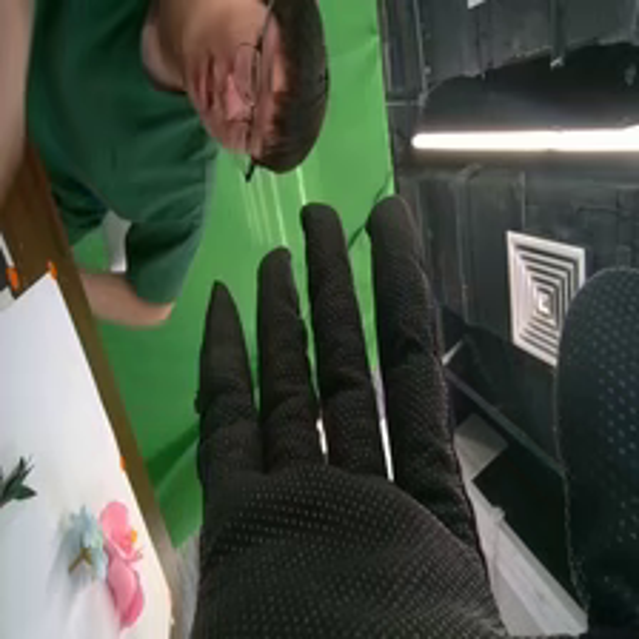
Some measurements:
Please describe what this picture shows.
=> A black-gloved hand is held up before the camera, with a person in glasses and a green shirt, a green backdrop, and a white surface bearing artificial-looking flowers also in view.
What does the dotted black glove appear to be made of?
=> The glove appears to be made of fabric with small raised grip dots.
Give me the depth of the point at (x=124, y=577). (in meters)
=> 0.32
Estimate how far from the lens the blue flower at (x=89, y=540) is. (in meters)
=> 0.27
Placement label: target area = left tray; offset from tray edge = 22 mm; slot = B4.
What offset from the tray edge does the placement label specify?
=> The label specifies an offset of 22 mm from the tray edge.
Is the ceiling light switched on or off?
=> Switched on
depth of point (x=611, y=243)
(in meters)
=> 1.61
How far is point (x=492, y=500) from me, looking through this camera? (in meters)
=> 2.75
